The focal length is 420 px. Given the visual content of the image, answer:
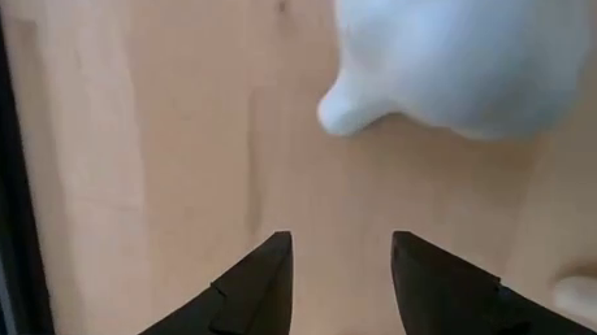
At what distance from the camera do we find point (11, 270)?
0.677 ft

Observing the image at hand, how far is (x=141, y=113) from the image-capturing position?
16.8 centimetres

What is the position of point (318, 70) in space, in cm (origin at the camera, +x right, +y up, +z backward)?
(0.6, 3.1, -13.8)

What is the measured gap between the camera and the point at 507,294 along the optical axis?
69 mm

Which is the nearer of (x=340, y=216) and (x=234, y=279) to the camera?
(x=234, y=279)

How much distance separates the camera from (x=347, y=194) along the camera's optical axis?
0.484 ft

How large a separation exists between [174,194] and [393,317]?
99 mm

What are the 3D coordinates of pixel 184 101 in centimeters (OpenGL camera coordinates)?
(-4.3, 2.4, -15.9)

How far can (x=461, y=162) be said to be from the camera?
5.17 inches

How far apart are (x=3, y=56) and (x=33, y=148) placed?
41mm

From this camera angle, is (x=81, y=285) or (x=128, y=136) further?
(x=81, y=285)

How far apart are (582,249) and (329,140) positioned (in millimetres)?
86

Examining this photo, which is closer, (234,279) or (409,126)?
(234,279)

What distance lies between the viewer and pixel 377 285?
15.4 cm

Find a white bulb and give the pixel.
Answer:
[461, 34]

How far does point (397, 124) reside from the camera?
0.441ft

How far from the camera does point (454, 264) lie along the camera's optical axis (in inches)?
3.23

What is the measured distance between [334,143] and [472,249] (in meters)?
0.058
